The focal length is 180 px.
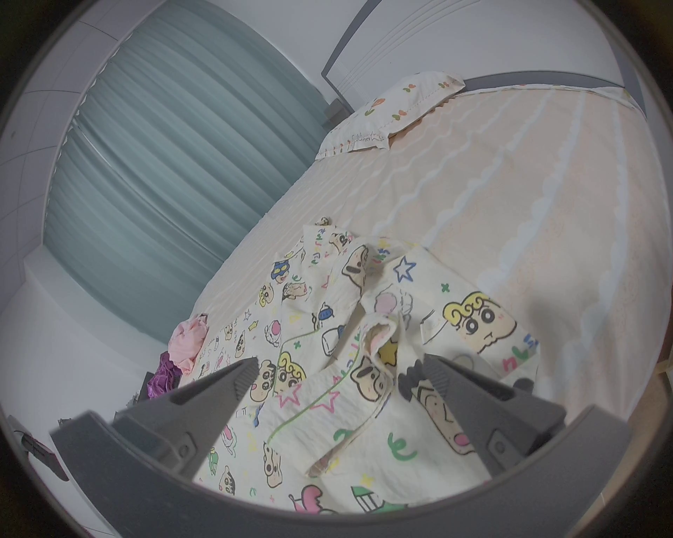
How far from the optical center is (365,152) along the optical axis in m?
0.48

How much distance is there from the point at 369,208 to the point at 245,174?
1.44 meters

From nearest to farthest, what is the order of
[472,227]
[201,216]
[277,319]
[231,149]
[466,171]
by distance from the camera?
[472,227] < [466,171] < [277,319] < [231,149] < [201,216]

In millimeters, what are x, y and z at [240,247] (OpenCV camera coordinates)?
(-608, -137, 1072)

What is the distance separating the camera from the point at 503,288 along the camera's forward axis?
0.321ft

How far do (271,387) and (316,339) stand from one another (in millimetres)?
89

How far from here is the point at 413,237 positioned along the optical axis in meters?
0.18

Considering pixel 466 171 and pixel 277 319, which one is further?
pixel 277 319

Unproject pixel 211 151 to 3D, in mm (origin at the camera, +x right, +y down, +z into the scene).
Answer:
(-980, -930, 1092)

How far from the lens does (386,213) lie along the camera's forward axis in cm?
23.8

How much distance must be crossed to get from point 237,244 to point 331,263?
5.107 feet

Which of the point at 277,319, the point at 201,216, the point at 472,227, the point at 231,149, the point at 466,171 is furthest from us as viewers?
the point at 201,216

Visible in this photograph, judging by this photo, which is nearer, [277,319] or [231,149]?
[277,319]

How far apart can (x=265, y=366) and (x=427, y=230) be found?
0.25 metres

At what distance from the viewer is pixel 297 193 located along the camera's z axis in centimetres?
78.5

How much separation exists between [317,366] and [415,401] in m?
0.09

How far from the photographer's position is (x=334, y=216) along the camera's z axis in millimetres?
343

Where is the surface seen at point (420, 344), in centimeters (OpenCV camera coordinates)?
(5.8, 5.2, 11.3)

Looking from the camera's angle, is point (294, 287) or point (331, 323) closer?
point (331, 323)

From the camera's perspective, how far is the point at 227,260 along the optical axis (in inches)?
48.74

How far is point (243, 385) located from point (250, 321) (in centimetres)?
27.9

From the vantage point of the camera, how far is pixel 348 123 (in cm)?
59.9

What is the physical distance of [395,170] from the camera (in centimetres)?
29.3
